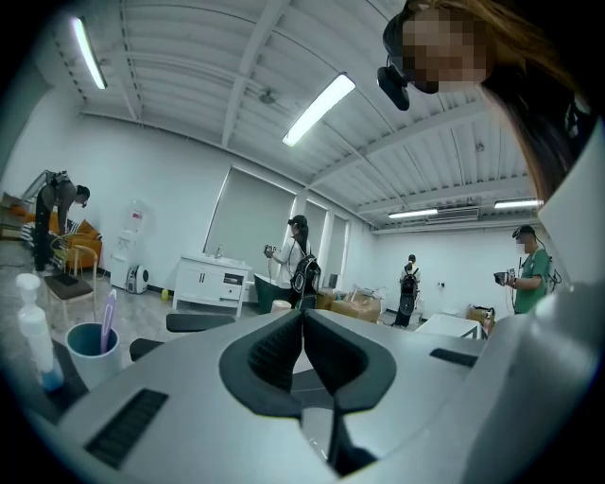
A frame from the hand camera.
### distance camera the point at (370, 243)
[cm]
548.3cm

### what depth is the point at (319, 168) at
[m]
3.139m

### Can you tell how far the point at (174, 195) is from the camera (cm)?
218.9cm

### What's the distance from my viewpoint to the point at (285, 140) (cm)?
192.5cm

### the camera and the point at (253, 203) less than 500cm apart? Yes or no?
Yes

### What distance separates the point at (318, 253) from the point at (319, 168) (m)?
2.342m

